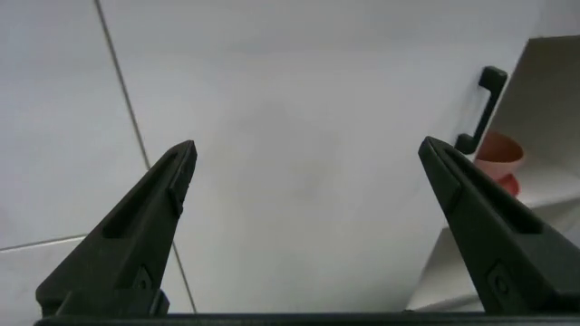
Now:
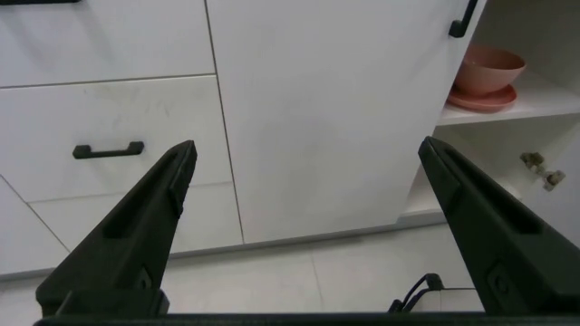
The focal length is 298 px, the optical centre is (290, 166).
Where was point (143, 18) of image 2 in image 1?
[46, 172]
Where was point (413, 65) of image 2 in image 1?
[421, 180]
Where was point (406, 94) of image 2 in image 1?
[412, 209]
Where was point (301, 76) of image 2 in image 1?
[282, 210]
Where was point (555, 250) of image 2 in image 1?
on the gripper
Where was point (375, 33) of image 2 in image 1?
[376, 154]
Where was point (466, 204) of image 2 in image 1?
on the gripper
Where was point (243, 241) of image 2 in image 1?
out of view
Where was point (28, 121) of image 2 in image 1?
out of view
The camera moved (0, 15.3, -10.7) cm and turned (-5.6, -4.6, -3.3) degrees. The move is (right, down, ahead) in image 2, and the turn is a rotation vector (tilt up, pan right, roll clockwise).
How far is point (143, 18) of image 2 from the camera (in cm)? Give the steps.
Same point in image 1: (46, 172)
Lens distortion: small
Corrected for the turn = (46, 172) rotated by (5.6, 4.6, 3.3) degrees = (83, 131)
Shift in y = 131 - 18 = 113 px
Pixels from centre = 131 - 166 = -35 px
Depth = (focal length · move down - pixels from centre · move ahead) / shift = (298 · 15.3 - (-35) · (-10.7)) / 113 = (4559.4 - 374.5) / 113 = 4184.9 / 113 = 37.0 cm
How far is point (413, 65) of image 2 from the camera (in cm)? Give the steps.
Same point in image 1: (421, 180)
Lens distortion: small
Corrected for the turn = (421, 180) rotated by (5.6, 4.6, 3.3) degrees = (450, 159)
Shift in y = 159 - 65 = 94 px
Pixels from centre = 159 - 166 = -7 px
Depth = (focal length · move down - pixels from centre · move ahead) / shift = (298 · 15.3 - (-7) · (-10.7)) / 94 = (4559.4 - 74.9) / 94 = 4484.5 / 94 = 47.7 cm
